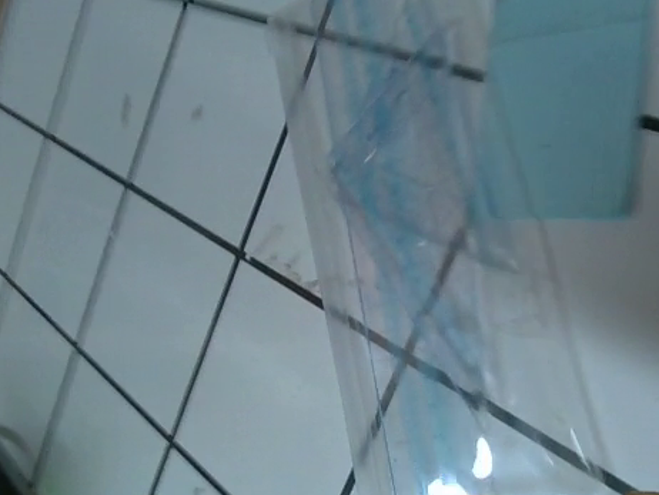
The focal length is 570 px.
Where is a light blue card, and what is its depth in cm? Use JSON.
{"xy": [568, 93], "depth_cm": 18.0}
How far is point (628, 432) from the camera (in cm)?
16.6
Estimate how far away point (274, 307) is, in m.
0.245
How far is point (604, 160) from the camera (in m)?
0.173
